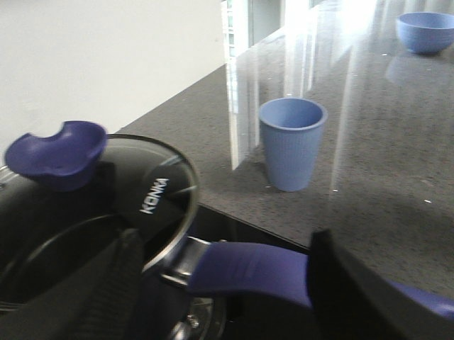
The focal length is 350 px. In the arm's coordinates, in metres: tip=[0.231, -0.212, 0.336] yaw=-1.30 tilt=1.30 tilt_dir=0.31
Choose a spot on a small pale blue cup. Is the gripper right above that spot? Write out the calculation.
Small pale blue cup: at (292, 122)
Where the gripper would land: below the picture
Gap right in the picture ≈ 0.077 m
Gap up in the picture ≈ 0.335 m
Picture right, in the arm's axes = (cos(yaw), sin(yaw)) = (cos(-1.30), sin(-1.30)) = (0.267, -0.964)
Picture up, in the arm's axes = (-sin(yaw), cos(yaw)) = (0.964, 0.267)
Move = gap right * picture right + gap up * picture up = 0.077 * (0.267, -0.964) + 0.335 * (0.964, 0.267) = (0.343, 0.015) m
Target = tip + move = (0.231, -0.212) + (0.343, 0.015) = (0.574, -0.197) m
Length of the move = sqrt(0.343^2 + 0.015^2) = 0.343 m
Lined up (within 0.02 m)? 0.343 >= 0.02, so no
